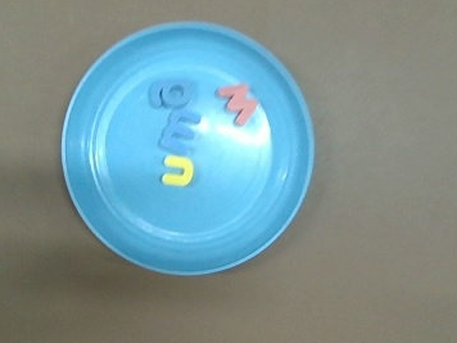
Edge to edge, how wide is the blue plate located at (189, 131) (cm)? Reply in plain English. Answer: Close to 19.7 centimeters.
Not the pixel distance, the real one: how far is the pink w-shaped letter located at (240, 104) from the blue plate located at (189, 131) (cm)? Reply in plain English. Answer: Approximately 4.7 centimeters.
